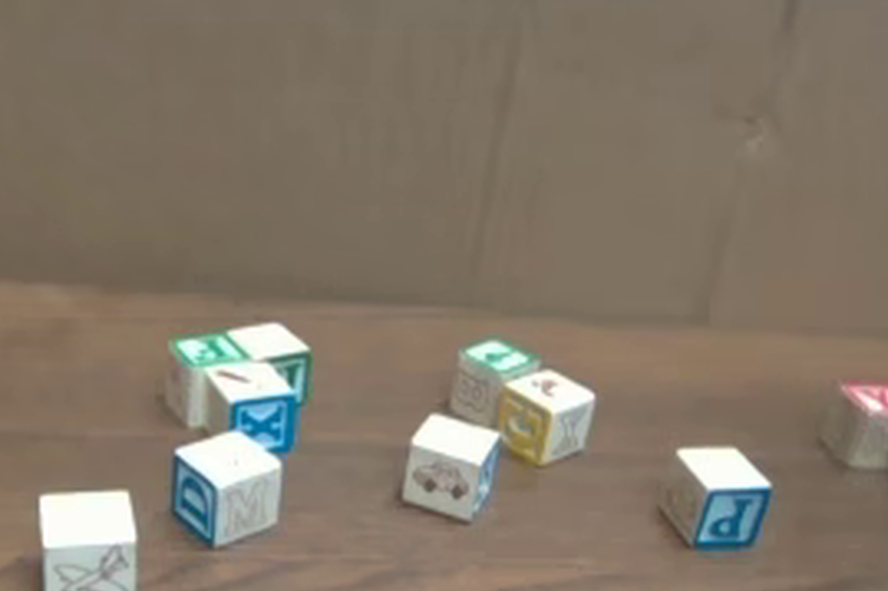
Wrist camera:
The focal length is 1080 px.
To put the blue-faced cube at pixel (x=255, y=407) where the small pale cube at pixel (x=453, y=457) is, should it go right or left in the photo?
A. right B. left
A.
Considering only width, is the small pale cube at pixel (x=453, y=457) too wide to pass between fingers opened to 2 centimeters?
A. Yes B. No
A.
